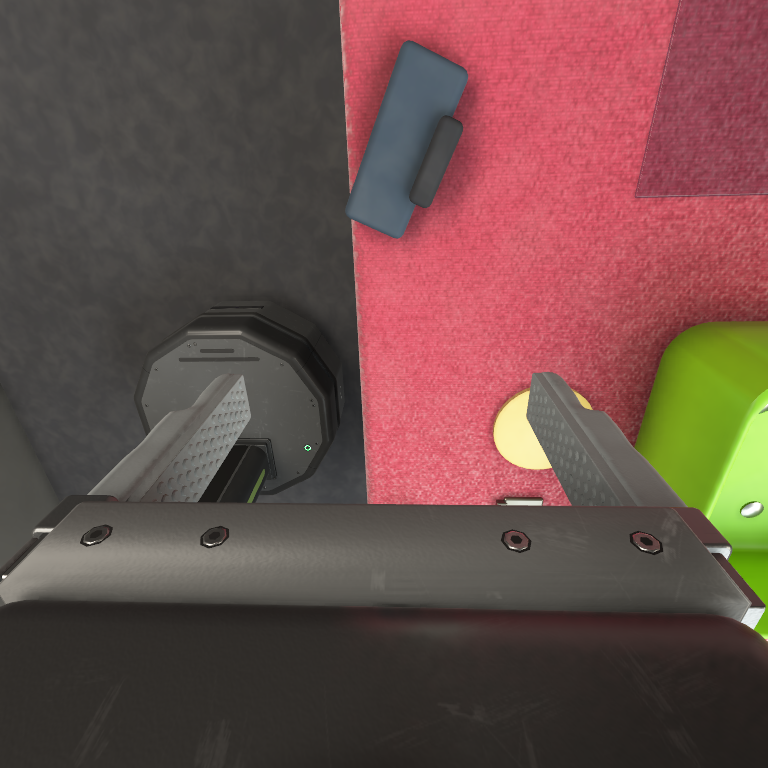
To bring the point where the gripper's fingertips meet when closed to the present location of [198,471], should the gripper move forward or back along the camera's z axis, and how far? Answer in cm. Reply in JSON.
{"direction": "back", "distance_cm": 3.9}

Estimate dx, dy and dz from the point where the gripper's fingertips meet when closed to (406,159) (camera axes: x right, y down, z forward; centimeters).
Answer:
(1.6, -16.9, 13.9)

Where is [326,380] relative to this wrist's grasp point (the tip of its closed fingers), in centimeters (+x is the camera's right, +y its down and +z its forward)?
(-14.8, -1.3, 89.7)

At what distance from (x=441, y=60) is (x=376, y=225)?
113 mm

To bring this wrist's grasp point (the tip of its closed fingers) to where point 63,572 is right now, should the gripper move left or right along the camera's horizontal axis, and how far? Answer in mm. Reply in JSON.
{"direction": "left", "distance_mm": 51}

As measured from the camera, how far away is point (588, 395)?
40.5cm

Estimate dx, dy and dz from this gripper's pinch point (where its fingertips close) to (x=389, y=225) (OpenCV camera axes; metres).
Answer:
(0.004, -0.129, 0.160)

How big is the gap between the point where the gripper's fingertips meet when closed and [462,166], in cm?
24.1

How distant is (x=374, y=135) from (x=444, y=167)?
55 mm

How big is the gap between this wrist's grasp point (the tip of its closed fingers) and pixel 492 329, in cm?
24.3

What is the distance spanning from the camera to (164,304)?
120.3cm

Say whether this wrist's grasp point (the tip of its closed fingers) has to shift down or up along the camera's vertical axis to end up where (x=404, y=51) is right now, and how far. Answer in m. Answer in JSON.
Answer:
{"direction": "up", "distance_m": 0.225}

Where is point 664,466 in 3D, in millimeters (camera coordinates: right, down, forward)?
(254, 75, 374)

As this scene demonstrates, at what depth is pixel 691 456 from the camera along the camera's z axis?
1.111ft

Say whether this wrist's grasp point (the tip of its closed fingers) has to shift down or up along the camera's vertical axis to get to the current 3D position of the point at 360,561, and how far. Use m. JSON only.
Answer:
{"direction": "down", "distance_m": 0.023}

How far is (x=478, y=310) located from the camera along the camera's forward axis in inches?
14.63

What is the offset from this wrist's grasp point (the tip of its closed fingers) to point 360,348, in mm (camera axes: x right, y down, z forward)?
(-23, -39, 235)

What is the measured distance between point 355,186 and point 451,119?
8.1cm

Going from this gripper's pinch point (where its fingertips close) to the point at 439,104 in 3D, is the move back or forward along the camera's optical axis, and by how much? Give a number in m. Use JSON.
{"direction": "forward", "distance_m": 0.123}

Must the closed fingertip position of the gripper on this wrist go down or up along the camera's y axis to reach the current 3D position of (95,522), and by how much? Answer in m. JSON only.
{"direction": "down", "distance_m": 0.020}
